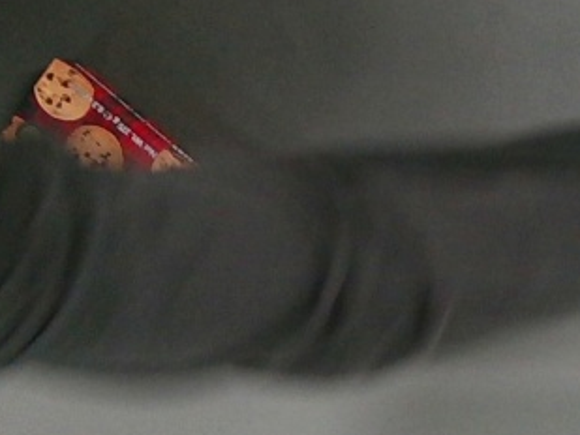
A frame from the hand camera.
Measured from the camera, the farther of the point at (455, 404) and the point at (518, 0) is the point at (455, 404).
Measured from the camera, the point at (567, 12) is 21.3 inches away.
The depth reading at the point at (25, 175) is 11.1 inches.
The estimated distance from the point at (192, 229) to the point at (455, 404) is 18.2 inches.
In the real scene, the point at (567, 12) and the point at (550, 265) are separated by 12.0 inches, point to point.
